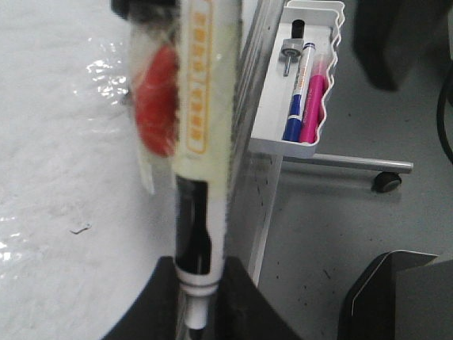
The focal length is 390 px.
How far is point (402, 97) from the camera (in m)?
1.198
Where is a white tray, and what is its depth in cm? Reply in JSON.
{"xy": [298, 95], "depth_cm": 42.2}
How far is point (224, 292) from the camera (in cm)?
9.5
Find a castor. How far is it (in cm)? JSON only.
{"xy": [386, 182], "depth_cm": 106.5}
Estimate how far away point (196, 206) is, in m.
0.093
